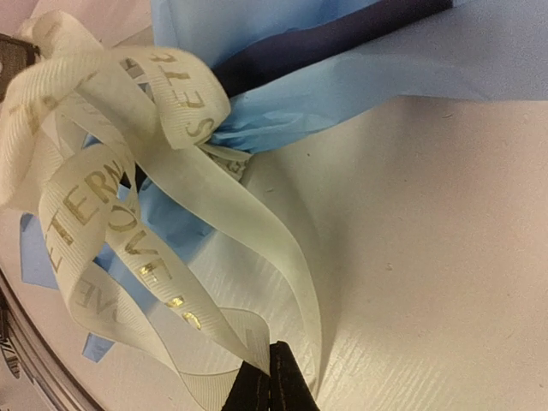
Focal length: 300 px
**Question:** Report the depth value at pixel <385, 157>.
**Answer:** About 5.0 in.

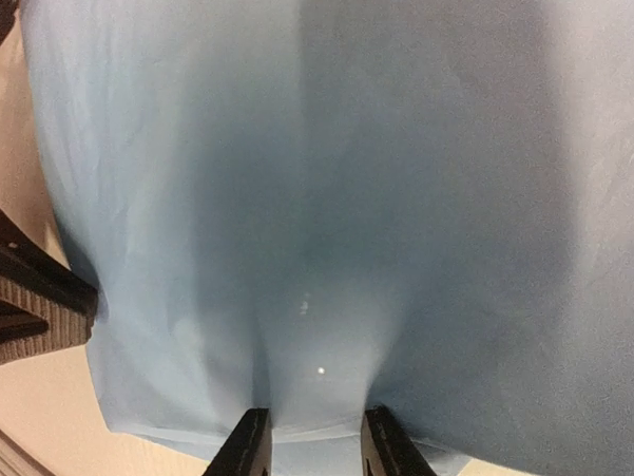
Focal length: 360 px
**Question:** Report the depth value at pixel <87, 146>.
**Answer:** About 4.5 in.

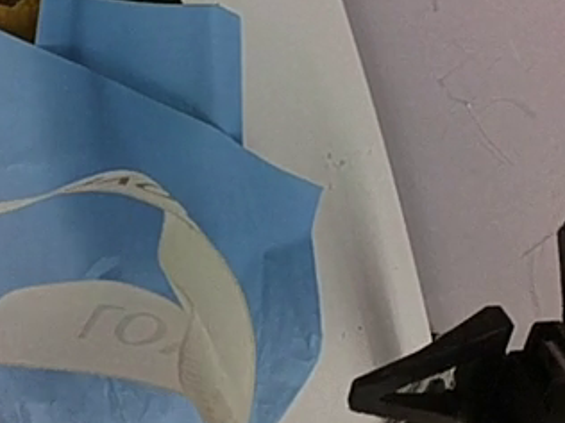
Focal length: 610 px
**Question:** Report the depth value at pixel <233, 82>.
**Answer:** About 15.7 in.

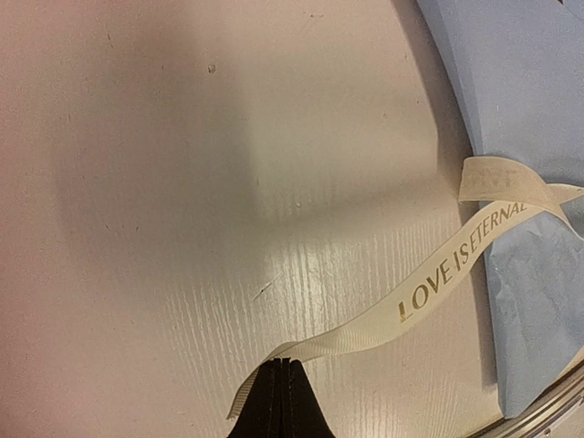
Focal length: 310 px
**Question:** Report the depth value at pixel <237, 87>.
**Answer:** About 5.7 in.

